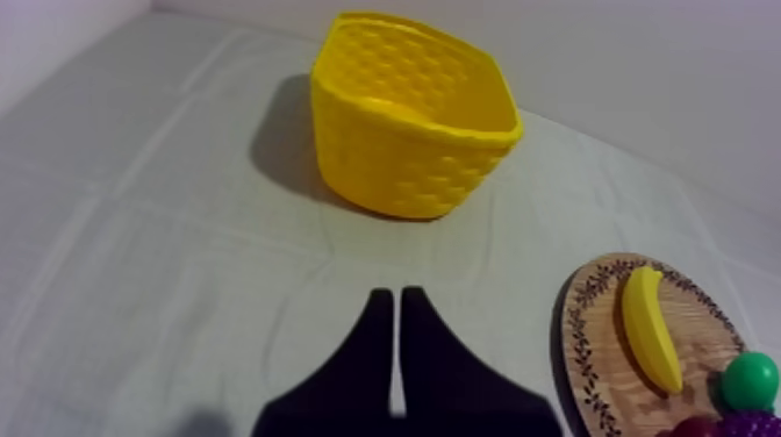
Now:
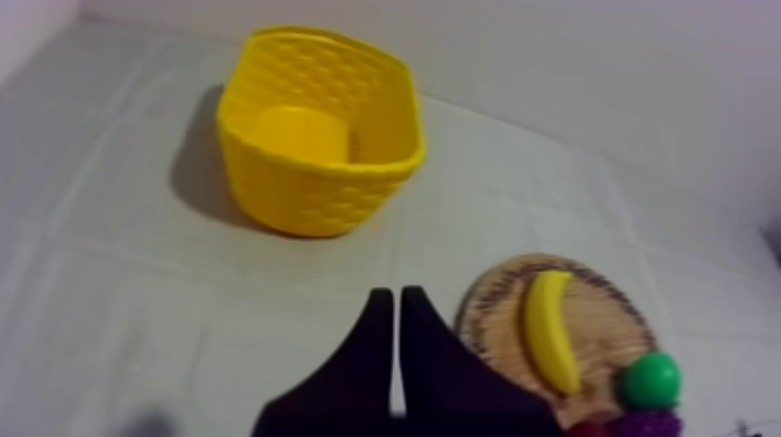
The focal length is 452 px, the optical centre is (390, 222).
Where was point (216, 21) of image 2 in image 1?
[294, 20]
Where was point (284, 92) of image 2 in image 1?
[368, 82]
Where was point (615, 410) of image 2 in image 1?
[714, 414]
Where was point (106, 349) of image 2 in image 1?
[164, 315]
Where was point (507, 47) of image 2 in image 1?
[584, 53]
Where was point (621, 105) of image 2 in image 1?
[693, 116]
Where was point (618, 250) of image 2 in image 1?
[701, 259]
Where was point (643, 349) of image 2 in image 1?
[734, 354]
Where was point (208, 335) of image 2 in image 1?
[286, 309]
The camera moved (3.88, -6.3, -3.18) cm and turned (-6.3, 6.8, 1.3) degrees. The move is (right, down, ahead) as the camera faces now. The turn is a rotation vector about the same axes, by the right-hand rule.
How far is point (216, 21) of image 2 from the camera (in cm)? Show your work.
Match in image 1: (294, 20)
Lens distortion: too large to triangulate
Estimated depth: about 59.0 cm
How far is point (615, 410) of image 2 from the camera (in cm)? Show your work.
Match in image 1: (714, 414)
Lens distortion: too large to triangulate
Estimated depth: about 43.3 cm
